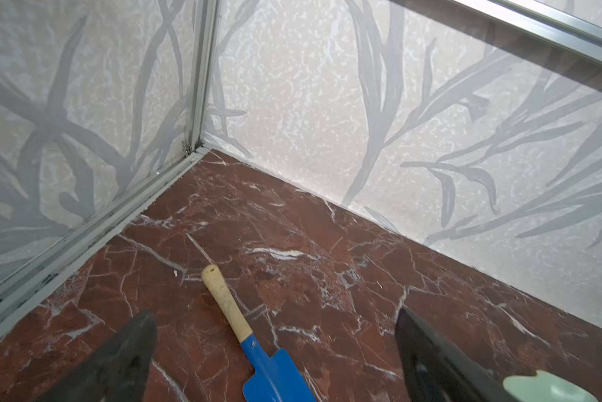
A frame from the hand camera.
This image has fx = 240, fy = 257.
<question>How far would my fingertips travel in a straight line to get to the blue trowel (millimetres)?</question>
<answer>around 217 mm</answer>
